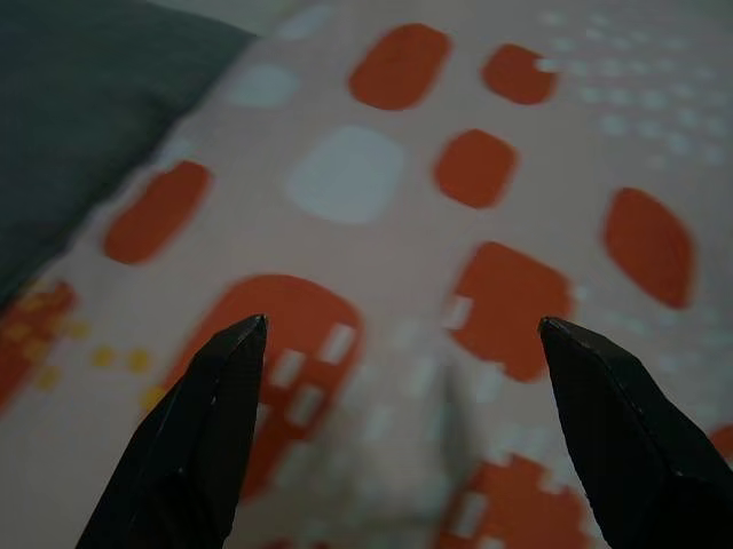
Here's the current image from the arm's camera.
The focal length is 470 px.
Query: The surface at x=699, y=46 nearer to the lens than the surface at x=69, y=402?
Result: No
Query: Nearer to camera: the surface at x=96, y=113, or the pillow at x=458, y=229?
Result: pillow at x=458, y=229
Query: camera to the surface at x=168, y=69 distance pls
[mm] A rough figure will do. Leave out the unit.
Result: 333
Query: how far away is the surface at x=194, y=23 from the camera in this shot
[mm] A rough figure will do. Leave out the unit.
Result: 360
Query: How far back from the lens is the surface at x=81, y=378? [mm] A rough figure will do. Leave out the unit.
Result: 183
